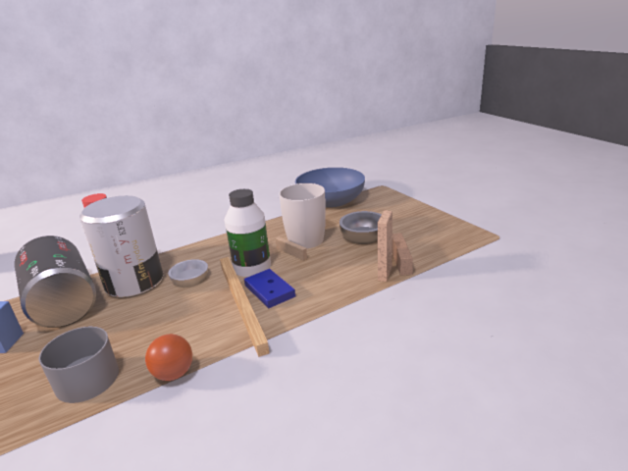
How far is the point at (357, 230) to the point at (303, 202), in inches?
About 4.4 inches
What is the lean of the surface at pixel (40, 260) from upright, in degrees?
About 83°
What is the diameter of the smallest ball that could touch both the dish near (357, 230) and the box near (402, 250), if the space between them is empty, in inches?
About 0.8 inches
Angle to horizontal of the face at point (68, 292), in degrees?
About 90°
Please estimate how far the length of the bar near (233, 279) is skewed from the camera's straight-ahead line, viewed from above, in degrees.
About 19°
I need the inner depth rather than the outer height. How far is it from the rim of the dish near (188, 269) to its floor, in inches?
About 0.4 inches
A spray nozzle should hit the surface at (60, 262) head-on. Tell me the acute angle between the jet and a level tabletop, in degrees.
About 69°
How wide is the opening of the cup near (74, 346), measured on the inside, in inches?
About 2.2 inches
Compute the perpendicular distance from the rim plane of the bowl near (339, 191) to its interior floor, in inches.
About 1.4 inches
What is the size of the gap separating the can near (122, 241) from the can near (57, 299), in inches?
About 0.4 inches
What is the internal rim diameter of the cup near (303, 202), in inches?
About 2.4 inches
